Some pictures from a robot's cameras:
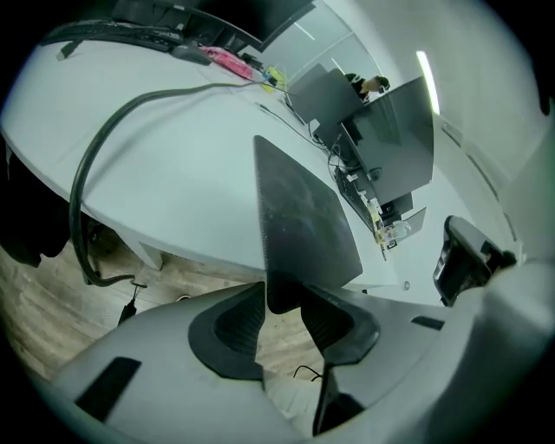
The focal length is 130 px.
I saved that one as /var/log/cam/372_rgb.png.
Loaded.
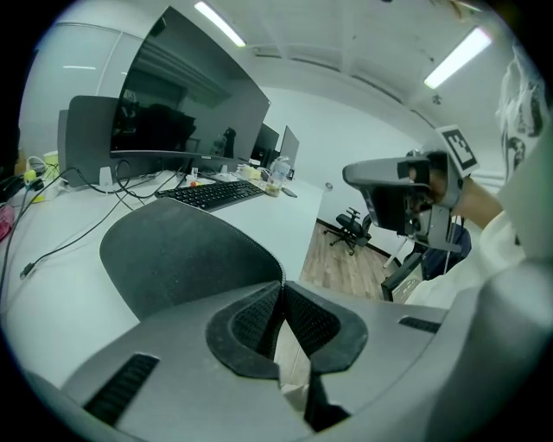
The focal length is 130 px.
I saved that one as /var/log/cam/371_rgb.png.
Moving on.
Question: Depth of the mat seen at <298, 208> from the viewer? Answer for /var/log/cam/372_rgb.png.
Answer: 0.165 m

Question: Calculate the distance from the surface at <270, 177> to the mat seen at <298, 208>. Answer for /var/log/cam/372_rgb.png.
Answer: 0.052 m

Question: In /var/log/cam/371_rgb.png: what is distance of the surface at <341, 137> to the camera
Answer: 2.205 m

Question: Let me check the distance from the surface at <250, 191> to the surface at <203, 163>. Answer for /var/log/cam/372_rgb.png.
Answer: 0.048 m

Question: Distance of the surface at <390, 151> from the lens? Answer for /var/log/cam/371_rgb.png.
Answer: 1.968 m

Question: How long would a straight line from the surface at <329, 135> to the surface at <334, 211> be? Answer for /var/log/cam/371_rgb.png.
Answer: 1.565 m

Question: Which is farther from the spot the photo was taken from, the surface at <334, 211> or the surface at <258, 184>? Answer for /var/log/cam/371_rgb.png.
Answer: the surface at <334, 211>

